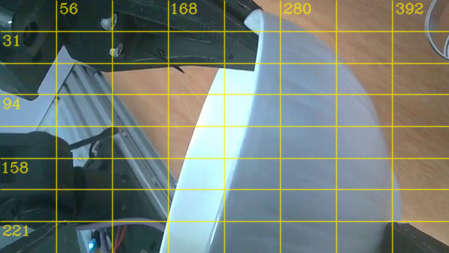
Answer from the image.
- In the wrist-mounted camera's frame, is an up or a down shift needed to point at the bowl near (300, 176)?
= up
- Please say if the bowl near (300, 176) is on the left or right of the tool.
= right
